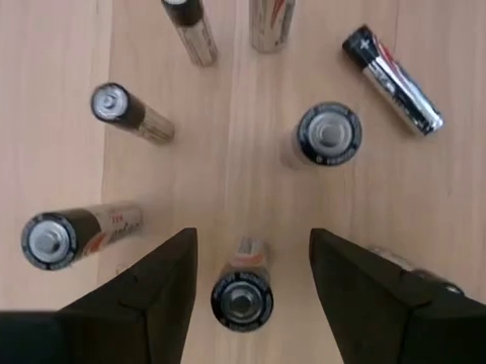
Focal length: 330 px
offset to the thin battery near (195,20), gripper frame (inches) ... 0.8 left, then 2.7 up, then 0.2 forward
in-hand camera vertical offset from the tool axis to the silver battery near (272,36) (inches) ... 2.5 up
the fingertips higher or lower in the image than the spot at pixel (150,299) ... higher
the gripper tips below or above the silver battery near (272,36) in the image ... below
